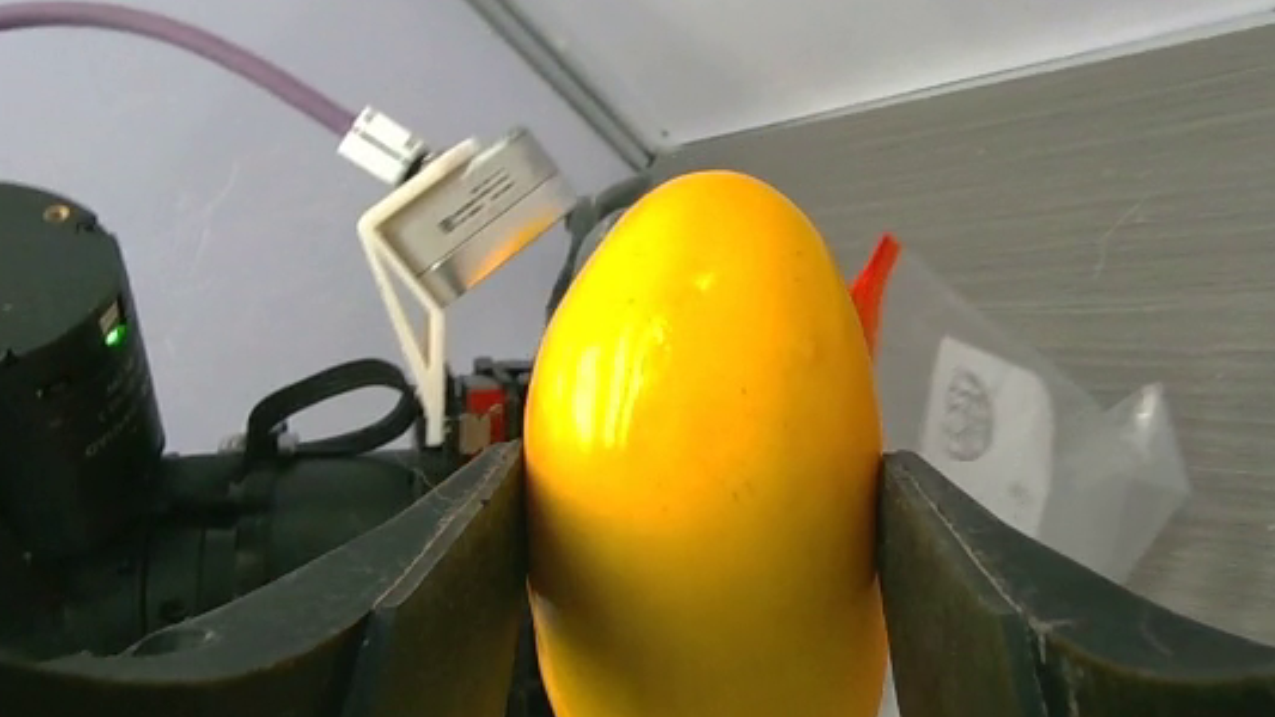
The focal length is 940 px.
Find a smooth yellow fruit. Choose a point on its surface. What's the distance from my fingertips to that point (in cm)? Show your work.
Where the fingertips would meet: pixel (703, 470), depth ≈ 14.9 cm
Smooth yellow fruit: pixel (699, 436), depth ≈ 12.3 cm
Forward = object depth − fingertip depth = 12.3 − 14.9 = -2.6 cm
Right of the fingertips ≈ 0.0 cm
Down from the fingertips ≈ -0.8 cm
Distance = √(forward² + right² + down²) = √((-2.6)² + 0.0² + (-0.8)²) = 2.7 cm
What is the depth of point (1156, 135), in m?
0.56
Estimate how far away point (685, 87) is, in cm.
92.8
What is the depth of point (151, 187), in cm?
73.3
